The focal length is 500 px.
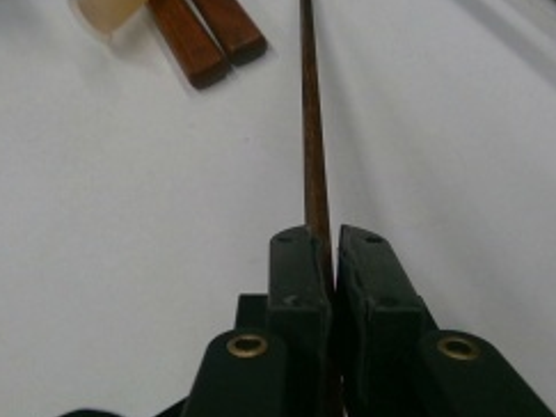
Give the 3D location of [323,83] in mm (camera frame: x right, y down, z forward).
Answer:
(17, -47, 192)

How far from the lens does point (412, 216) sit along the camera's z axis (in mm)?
163

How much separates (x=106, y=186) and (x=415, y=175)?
110mm

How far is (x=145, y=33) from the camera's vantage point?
21.5 cm

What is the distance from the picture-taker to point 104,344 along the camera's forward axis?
0.153 meters

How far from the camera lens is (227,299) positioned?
156 millimetres

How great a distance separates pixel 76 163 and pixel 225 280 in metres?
0.076

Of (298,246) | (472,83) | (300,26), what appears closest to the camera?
(298,246)

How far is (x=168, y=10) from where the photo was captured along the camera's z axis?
0.679 feet

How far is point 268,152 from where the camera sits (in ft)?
0.591

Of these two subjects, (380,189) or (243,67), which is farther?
(243,67)

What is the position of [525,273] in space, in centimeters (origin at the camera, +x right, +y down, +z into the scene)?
(7.5, 2.0, 15.1)

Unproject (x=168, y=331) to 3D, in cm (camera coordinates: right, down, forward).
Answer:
(-3.4, 3.8, 15.3)

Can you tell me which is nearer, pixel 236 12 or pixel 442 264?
pixel 442 264

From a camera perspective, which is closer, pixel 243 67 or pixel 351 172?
pixel 351 172

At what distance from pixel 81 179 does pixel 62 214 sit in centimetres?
1.5

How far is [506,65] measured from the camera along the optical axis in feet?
0.613

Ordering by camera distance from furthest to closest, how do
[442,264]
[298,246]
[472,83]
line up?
[472,83], [442,264], [298,246]

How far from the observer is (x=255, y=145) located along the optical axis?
0.182 metres

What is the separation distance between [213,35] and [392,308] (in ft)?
0.525

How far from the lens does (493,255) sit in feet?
0.506

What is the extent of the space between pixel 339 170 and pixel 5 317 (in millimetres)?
122

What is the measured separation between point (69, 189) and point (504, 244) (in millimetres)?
151
